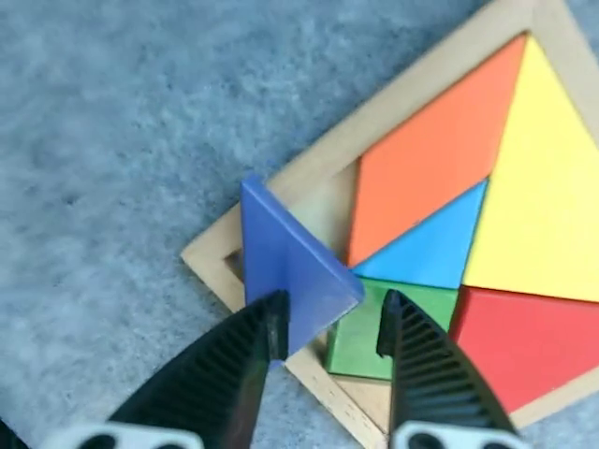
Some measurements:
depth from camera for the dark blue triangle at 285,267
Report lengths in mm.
Roughly 130 millimeters
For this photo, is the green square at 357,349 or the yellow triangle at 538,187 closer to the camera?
The yellow triangle
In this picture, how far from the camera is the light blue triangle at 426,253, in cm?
Roughly 13.4 centimeters
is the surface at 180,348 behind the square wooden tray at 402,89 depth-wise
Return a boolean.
True
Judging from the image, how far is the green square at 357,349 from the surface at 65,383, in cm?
Roughly 10.8 centimeters
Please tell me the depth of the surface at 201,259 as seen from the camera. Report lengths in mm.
Roughly 136 millimeters
